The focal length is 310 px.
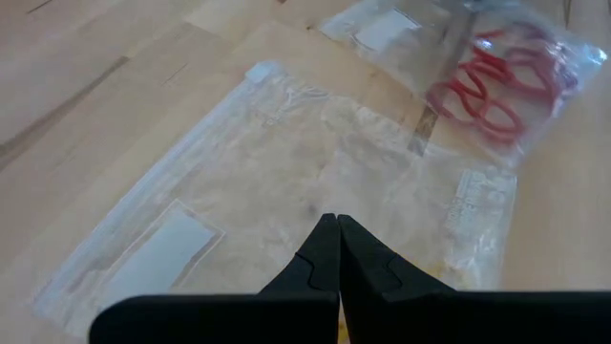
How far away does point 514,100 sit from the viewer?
211 millimetres

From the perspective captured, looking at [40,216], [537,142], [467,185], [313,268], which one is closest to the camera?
[313,268]

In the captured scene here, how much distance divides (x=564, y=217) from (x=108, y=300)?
0.222 metres

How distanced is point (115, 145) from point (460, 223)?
0.173 meters

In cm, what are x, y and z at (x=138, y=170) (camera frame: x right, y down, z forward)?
(-7.9, -0.2, 14.3)

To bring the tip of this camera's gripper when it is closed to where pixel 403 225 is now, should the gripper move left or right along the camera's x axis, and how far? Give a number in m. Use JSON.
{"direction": "right", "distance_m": 0.036}

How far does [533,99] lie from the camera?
0.214 meters

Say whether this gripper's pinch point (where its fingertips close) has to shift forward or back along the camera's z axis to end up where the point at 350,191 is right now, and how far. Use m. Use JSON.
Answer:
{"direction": "forward", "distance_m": 0.045}

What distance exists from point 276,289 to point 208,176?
10.2 centimetres

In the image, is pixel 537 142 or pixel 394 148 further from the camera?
pixel 537 142

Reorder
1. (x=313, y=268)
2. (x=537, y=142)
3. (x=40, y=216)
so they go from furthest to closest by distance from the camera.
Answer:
(x=537, y=142), (x=40, y=216), (x=313, y=268)

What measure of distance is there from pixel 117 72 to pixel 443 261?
7.74 inches

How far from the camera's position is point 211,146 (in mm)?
155

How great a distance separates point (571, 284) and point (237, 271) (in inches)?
6.17

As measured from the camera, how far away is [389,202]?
15.4 centimetres

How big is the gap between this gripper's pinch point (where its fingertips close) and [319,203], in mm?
40

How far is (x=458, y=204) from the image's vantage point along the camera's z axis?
6.30 inches

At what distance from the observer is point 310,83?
189 mm

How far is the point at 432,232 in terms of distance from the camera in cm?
15.0

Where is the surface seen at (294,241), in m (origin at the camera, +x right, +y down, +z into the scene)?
(-0.006, 0.029, 0.137)

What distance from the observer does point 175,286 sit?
0.120 meters

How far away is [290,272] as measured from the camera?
64mm

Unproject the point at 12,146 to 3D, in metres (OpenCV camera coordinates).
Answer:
(-0.134, -0.013, 0.139)

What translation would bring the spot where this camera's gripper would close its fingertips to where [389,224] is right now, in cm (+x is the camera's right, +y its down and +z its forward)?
(2.9, 0.4, 3.9)

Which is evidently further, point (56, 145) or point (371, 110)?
point (371, 110)

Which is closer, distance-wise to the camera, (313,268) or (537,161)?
(313,268)

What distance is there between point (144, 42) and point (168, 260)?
0.448 feet
